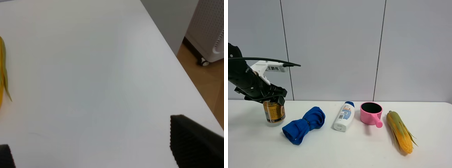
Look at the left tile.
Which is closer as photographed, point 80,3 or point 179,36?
point 80,3

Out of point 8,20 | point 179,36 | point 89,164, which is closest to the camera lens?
point 89,164

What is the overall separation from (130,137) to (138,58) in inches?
8.33

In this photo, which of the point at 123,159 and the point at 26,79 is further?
the point at 26,79

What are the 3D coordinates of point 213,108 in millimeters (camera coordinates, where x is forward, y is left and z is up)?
(1312, -689, -166)

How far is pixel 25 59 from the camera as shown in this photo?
485 millimetres

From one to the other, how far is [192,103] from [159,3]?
675 mm

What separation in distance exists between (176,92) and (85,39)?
0.925 feet

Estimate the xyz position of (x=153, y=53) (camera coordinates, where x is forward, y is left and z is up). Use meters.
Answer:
(0.502, -0.109, 0.081)

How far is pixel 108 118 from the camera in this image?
0.38 meters

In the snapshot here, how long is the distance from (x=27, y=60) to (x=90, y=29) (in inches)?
7.75

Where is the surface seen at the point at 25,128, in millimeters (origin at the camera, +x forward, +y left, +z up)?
(372, 162, -84)

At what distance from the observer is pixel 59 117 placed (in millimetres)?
386

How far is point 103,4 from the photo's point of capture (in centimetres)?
64.0

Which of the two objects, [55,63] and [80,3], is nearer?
[55,63]

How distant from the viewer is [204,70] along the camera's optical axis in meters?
1.51

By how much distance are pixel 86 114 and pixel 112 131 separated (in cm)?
6.2

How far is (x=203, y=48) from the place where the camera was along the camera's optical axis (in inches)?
57.16

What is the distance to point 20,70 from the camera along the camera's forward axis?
0.46 meters

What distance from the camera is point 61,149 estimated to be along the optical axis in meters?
0.35

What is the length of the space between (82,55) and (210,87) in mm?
1224

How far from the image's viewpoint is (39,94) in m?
0.42

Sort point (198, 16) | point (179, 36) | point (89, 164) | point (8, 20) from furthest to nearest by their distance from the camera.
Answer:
point (198, 16) > point (179, 36) > point (8, 20) > point (89, 164)
